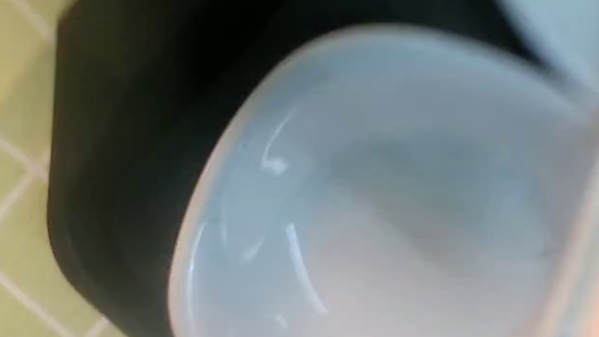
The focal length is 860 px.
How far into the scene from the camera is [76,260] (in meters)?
0.28

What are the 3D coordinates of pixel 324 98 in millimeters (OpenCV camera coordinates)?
(7, -19, 236)

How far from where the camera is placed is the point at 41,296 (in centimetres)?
28.9

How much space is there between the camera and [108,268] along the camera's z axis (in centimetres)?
28.0

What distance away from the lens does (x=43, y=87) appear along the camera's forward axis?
0.27m

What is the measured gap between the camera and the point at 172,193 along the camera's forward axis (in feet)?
0.90

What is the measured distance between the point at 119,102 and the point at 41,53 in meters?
0.04

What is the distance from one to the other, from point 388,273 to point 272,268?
3.5cm

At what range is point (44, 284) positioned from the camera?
288 millimetres

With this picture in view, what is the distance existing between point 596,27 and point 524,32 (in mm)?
19

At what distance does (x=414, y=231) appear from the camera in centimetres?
25.3

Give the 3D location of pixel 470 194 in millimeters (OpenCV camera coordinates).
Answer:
(49, 7, 245)

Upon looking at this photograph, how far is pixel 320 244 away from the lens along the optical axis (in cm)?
26.3

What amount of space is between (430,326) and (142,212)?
0.318 ft

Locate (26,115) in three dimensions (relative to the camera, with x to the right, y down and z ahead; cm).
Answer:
(-8.4, -1.6, 27.7)

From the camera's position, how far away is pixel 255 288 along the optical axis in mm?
264

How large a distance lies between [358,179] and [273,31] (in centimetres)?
5.1

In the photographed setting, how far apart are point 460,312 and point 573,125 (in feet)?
0.21
